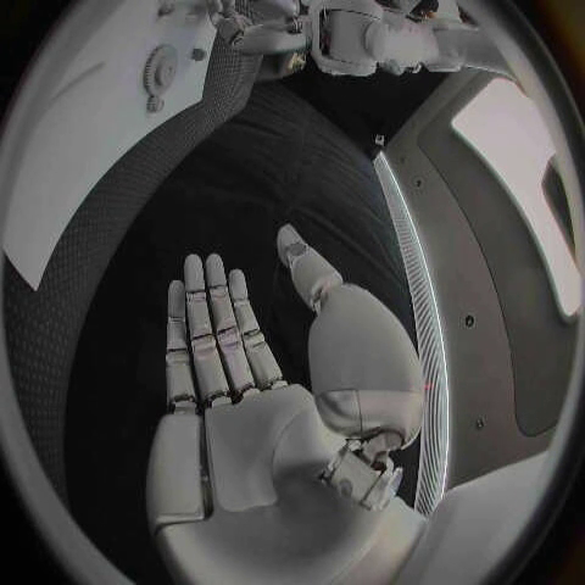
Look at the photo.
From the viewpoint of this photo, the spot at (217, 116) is 13.9 inches away.
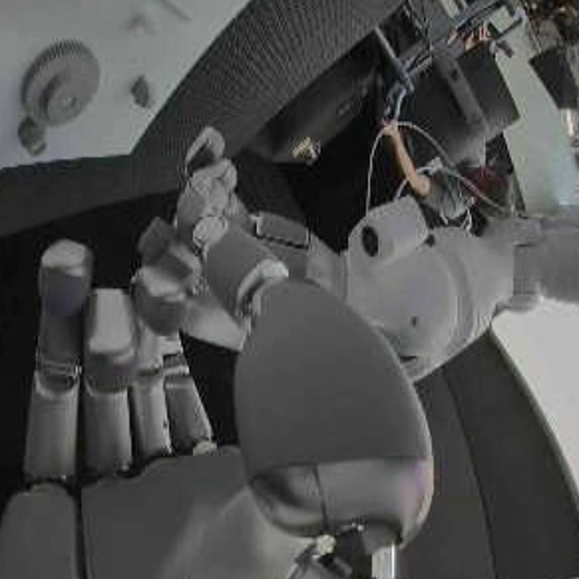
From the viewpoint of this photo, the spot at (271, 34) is 11.8 inches away.
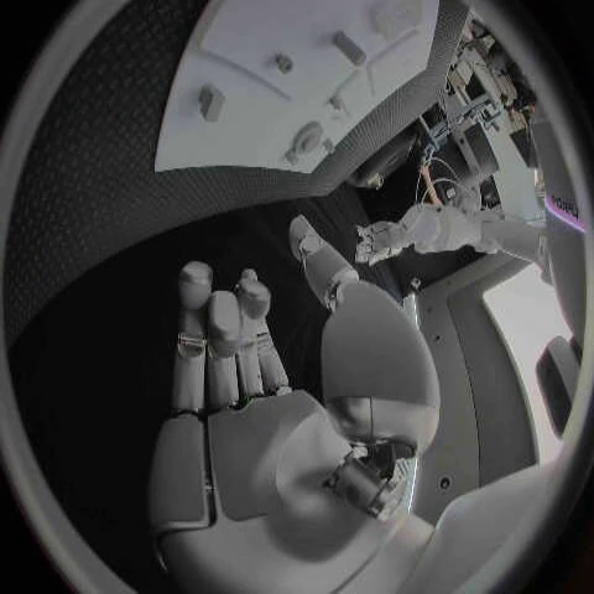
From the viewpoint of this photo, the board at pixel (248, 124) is 6.3 inches away.
